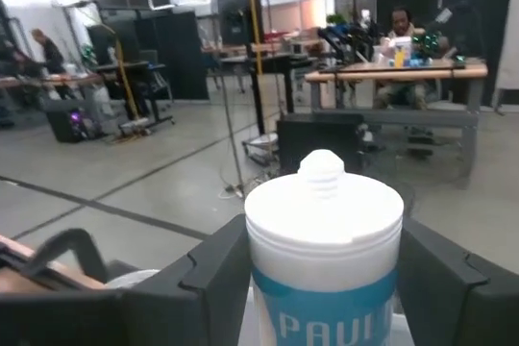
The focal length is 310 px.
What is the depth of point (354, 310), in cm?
8.3
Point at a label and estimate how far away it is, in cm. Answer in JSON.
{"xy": [317, 318], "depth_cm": 8.3}
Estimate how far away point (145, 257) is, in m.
1.87
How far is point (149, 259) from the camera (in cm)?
184.0
